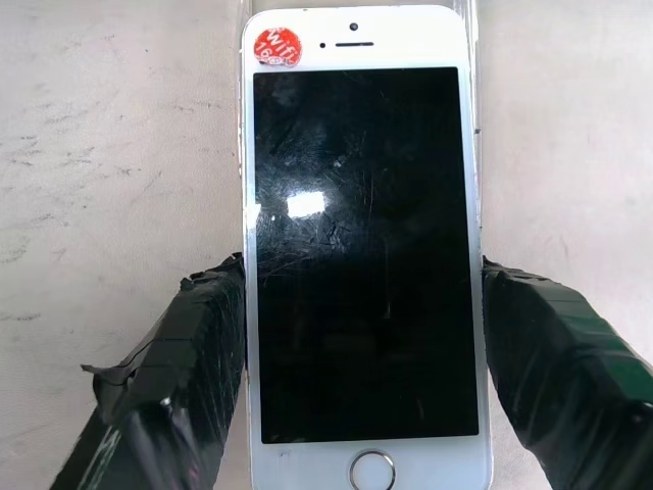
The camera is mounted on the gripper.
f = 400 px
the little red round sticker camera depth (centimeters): 10
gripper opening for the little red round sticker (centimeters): 1
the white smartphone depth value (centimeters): 9
